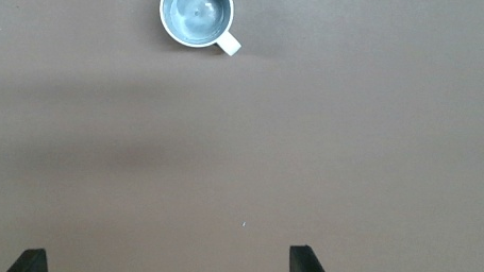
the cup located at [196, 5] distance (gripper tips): 418 mm.
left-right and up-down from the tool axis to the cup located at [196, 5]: 13 mm to the right and 143 mm up.
